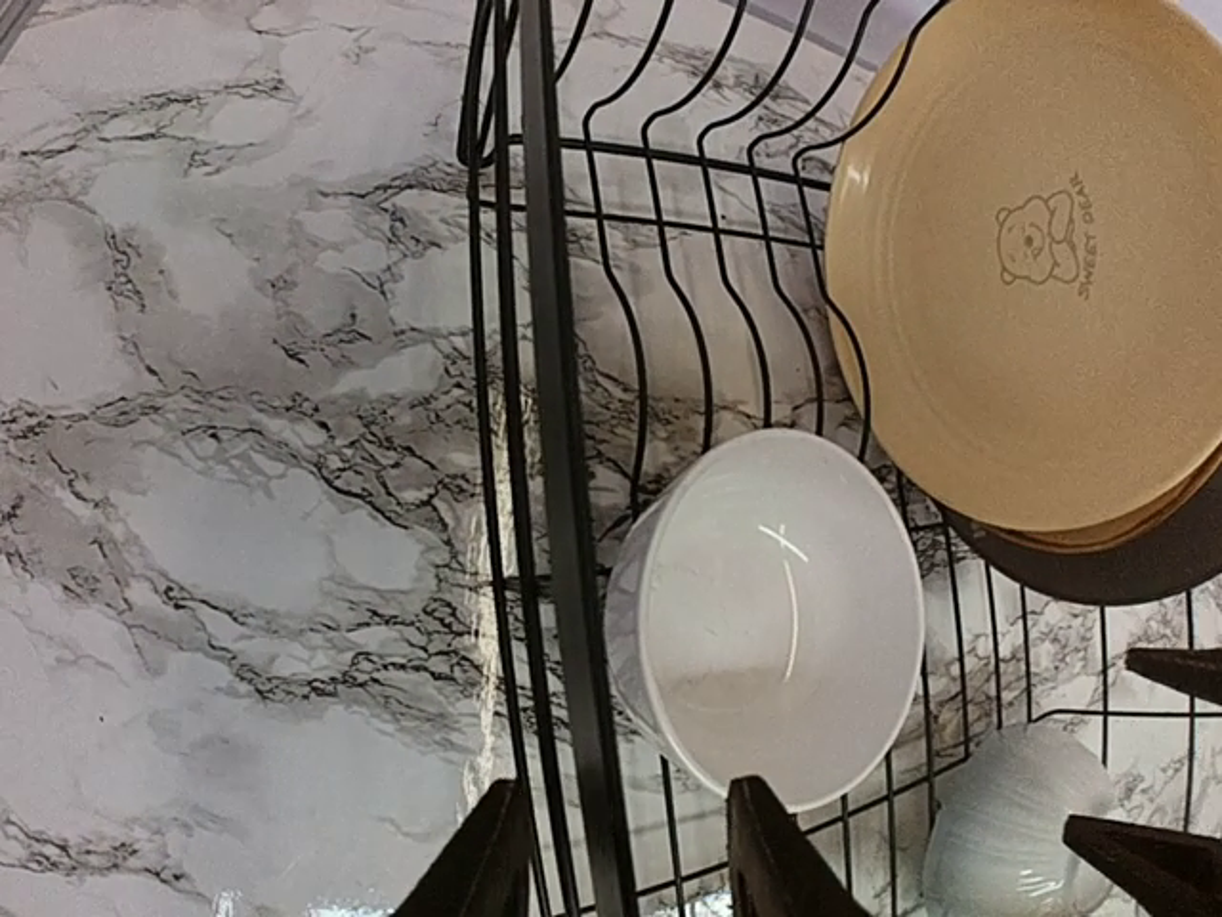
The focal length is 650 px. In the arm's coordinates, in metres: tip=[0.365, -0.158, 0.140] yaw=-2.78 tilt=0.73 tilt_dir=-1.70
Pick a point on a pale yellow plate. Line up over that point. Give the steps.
Pale yellow plate: pixel (1024, 218)
Where the gripper would land: (487, 701)
Error right in the image ≈ 0.163 m
Error up in the image ≈ 0.160 m
Image right, in the arm's axes = (cos(yaw), sin(yaw)) = (cos(-2.78), sin(-2.78)) = (-0.935, -0.354)
Image up, in the arm's axes = (-sin(yaw), cos(yaw)) = (0.354, -0.935)
Move = error right * image right + error up * image up = 0.163 * (-0.935, -0.354) + 0.160 * (0.354, -0.935) = (-0.096, -0.207) m
Target = tip + move = (0.365, -0.158) + (-0.096, -0.207) = (0.269, -0.365) m
Distance to move = sqrt((-0.096)^2 + (-0.207)^2) = 0.228 m
Lined up already (within 0.02 m)? 0.228 >= 0.02, so no
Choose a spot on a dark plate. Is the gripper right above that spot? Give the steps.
Dark plate: pixel (1173, 558)
Where the gripper would land: (487, 701)
Error right in the image ≈ 0.210 m
Error up in the image ≈ 0.034 m
Image right, in the arm's axes = (cos(yaw), sin(yaw)) = (cos(-2.78), sin(-2.78)) = (-0.935, -0.354)
Image up, in the arm's axes = (-sin(yaw), cos(yaw)) = (0.354, -0.935)
Move = error right * image right + error up * image up = 0.210 * (-0.935, -0.354) + 0.034 * (0.354, -0.935) = (-0.184, -0.106) m
Target = tip + move = (0.365, -0.158) + (-0.184, -0.106) = (0.181, -0.264) m
Distance to move = sqrt((-0.184)^2 + (-0.106)^2) = 0.212 m
Lined up (within 0.02 m)? 0.212 >= 0.02, so no
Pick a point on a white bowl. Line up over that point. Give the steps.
White bowl: pixel (766, 612)
Where the gripper would land: (487, 701)
Error right in the image ≈ 0.092 m
Error up in the image ≈ 0.029 m
Image right, in the arm's axes = (cos(yaw), sin(yaw)) = (cos(-2.78), sin(-2.78)) = (-0.935, -0.354)
Image up, in the arm's axes = (-sin(yaw), cos(yaw)) = (0.354, -0.935)
Move = error right * image right + error up * image up = 0.092 * (-0.935, -0.354) + 0.029 * (0.354, -0.935) = (-0.076, -0.060) m
Target = tip + move = (0.365, -0.158) + (-0.076, -0.060) = (0.289, -0.218) m
Distance to move = sqrt((-0.076)^2 + (-0.060)^2) = 0.097 m
Lined up already (within 0.02 m)? 0.097 >= 0.02, so no
